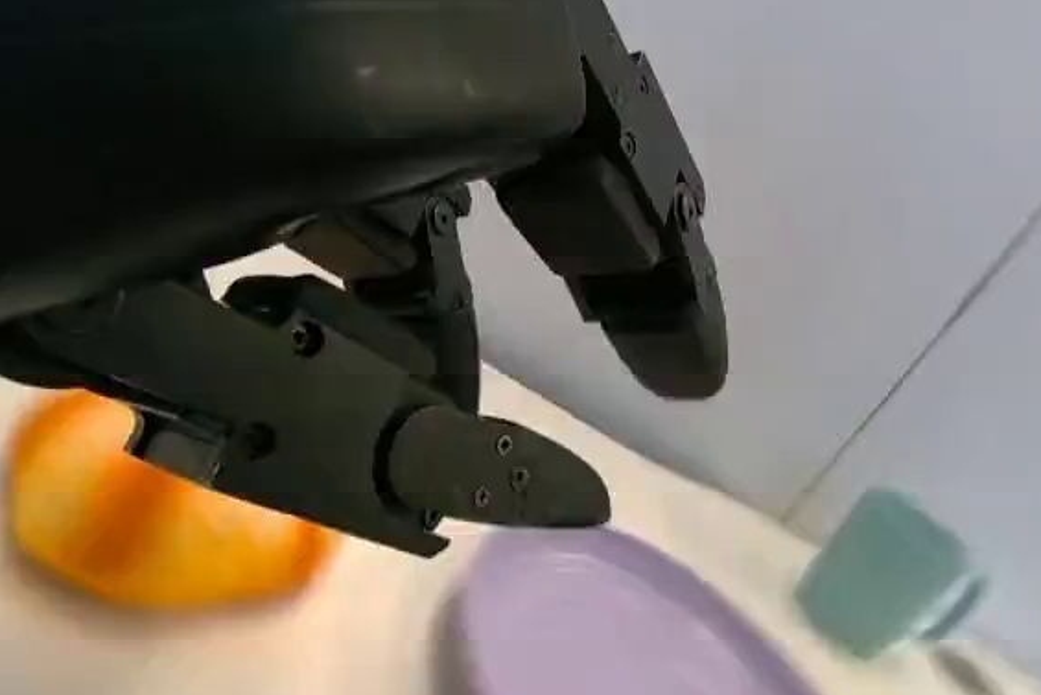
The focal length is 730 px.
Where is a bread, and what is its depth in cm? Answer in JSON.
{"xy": [152, 520], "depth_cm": 21.7}
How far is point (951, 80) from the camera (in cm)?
48.4
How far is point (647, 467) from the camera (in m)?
0.560
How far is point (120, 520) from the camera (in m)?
0.213
